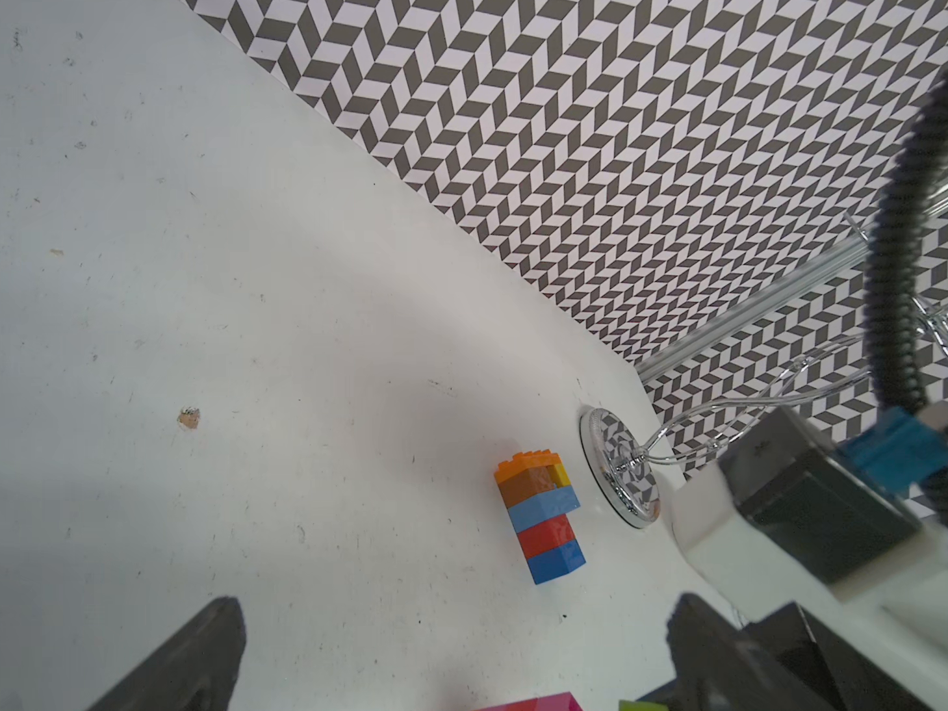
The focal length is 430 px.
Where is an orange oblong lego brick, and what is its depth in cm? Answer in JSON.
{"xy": [523, 461], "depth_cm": 35.8}
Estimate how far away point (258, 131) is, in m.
0.379
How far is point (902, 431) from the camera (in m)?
0.111
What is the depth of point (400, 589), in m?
0.252
